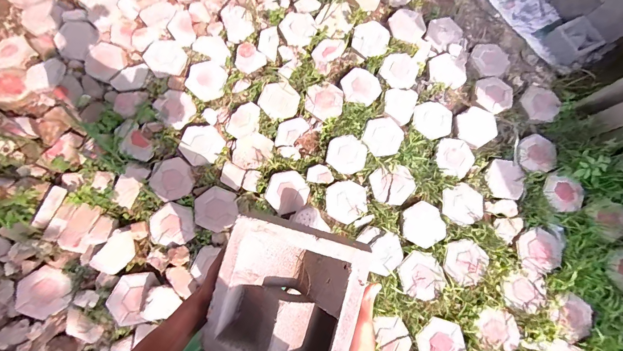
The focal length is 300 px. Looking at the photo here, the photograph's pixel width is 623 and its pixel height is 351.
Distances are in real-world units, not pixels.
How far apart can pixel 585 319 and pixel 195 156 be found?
1.888m

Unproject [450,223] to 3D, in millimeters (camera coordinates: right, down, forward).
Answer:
(658, 227, 1397)

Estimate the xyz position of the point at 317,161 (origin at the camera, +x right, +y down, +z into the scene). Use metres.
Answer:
(0.030, -0.071, 1.494)

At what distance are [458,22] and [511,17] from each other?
0.310 m

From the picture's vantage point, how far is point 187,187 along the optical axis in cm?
142.2

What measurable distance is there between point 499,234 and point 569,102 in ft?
2.536

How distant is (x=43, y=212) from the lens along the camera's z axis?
1.282m

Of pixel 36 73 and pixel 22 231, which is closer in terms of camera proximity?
pixel 22 231

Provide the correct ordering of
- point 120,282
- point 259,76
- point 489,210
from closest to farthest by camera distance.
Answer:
point 120,282
point 489,210
point 259,76

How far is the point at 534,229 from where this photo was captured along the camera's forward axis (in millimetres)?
1387

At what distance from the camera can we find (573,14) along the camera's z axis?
158.7 cm

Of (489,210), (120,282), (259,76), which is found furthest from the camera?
(259,76)

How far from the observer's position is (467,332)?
1.279 metres

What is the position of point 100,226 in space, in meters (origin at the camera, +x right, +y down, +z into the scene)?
(-0.954, 0.229, 1.338)

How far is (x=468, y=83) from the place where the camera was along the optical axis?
1.566 m

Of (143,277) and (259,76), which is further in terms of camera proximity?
(259,76)

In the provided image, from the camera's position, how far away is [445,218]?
4.612ft

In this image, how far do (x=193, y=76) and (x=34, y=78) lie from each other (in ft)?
2.438

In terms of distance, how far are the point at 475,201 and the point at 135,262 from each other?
1.595 m

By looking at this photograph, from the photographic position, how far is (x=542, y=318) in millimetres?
1274

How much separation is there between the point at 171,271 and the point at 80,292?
1.223 feet

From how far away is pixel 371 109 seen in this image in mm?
1536

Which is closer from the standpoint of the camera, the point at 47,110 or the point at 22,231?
the point at 22,231
